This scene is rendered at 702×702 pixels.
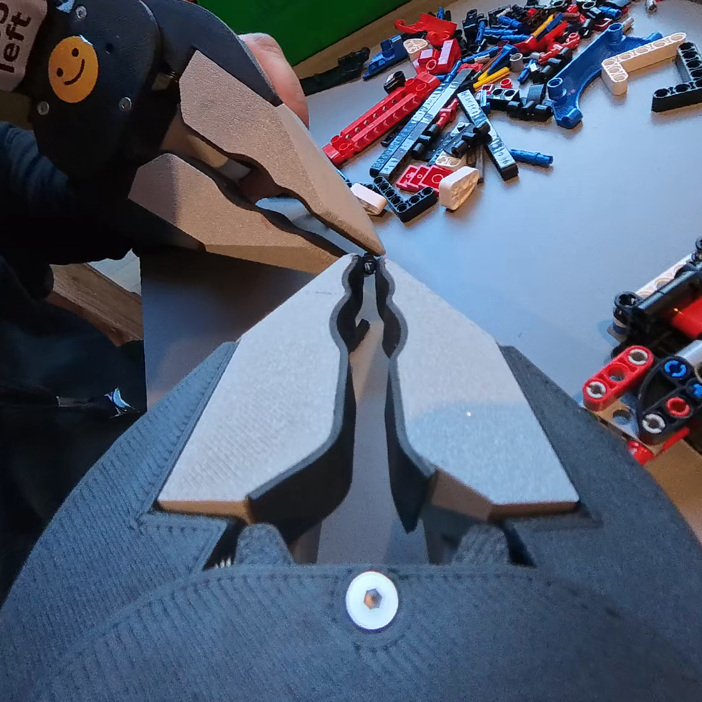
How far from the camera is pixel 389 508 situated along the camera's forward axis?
6.56 inches

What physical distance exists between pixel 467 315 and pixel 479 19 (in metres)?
0.250

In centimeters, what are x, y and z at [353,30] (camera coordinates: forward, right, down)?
(36.8, 0.3, -29.8)

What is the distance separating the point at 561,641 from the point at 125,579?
0.173 ft

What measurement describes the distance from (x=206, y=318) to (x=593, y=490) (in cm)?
23.7

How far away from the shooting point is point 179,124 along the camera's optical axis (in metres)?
0.175

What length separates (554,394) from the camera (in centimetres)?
8.3

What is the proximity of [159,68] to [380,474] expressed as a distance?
17.9 centimetres

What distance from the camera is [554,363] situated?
6.41 inches

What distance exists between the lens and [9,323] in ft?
0.930

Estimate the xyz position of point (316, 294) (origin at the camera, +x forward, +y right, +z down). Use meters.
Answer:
(0.113, -0.009, -0.016)

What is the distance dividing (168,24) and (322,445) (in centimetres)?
17.4

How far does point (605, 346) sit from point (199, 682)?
15.9 cm

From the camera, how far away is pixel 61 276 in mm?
832

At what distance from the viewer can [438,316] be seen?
10.4 cm

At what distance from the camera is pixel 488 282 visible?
19.1 cm

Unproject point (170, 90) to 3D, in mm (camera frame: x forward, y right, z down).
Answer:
(165, -72, -105)

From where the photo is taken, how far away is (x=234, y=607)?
53 millimetres
